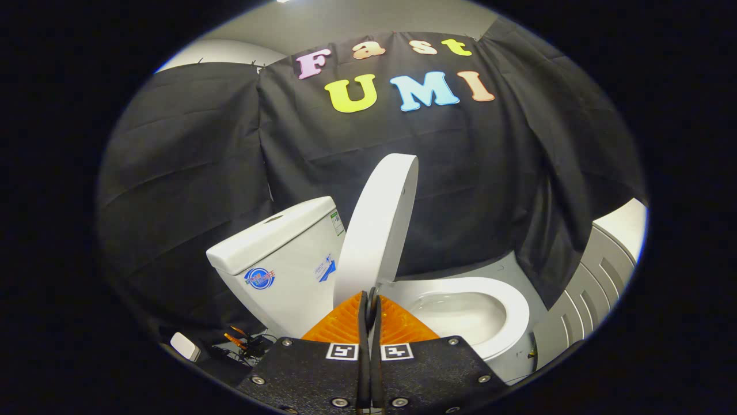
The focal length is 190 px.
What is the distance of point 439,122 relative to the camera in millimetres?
886

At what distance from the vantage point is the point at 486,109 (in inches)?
31.58

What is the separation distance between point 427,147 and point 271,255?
939 millimetres

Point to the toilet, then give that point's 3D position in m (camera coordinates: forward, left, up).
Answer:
(322,271), at (0.380, 0.112, -0.138)

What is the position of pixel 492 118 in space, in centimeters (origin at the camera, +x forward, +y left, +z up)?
(81.7, -69.7, 66.0)

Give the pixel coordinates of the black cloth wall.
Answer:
[190, 167]

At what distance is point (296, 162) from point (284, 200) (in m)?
0.265

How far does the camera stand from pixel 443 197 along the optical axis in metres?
0.995

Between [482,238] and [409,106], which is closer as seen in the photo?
[409,106]

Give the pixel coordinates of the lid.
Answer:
(377, 230)

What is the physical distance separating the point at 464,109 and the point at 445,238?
0.889 meters

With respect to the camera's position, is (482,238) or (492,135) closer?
(492,135)

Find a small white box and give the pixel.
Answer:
(185,346)

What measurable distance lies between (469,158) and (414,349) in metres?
1.089

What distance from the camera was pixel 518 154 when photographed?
0.841 meters

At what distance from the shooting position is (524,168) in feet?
2.785

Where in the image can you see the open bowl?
[460, 314]

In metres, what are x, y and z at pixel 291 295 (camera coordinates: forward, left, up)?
(0.287, 0.150, -0.165)

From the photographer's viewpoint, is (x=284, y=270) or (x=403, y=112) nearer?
(x=284, y=270)

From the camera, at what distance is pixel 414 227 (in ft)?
3.455

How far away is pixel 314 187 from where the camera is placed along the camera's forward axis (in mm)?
1045

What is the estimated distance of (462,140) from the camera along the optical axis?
2.942 ft
